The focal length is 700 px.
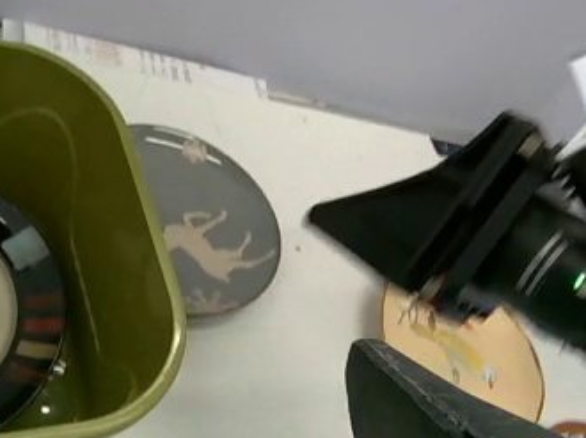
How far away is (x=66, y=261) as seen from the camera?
500mm

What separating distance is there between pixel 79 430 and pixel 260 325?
327 millimetres

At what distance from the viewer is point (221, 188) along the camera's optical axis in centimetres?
69.4

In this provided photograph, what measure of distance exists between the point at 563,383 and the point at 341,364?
29.5 cm

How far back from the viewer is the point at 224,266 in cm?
64.0

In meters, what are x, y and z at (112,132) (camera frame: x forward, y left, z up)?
(0.450, 0.118, 0.057)

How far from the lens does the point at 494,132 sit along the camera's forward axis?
348 mm

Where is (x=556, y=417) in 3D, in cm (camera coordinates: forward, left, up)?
(76.2, -27.2, -20.8)

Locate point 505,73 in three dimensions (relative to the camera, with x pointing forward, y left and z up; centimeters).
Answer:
(99.9, -27.6, 19.1)

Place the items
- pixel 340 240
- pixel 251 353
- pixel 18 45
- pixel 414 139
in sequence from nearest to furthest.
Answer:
pixel 340 240, pixel 18 45, pixel 251 353, pixel 414 139

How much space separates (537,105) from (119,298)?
80.3 centimetres

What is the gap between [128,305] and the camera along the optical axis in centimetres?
42.5

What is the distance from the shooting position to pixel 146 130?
682mm

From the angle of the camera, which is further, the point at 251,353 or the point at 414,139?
the point at 414,139

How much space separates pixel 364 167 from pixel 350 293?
20.3cm

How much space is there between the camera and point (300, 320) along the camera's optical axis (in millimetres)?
664

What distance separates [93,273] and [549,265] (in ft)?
0.943

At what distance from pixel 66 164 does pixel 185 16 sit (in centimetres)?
35.3

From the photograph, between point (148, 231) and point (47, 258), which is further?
point (47, 258)

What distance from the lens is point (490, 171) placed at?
33.8 cm

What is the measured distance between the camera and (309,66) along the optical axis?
2.950ft

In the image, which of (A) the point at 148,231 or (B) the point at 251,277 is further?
(B) the point at 251,277

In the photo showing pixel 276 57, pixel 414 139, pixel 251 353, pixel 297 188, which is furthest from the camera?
pixel 414 139
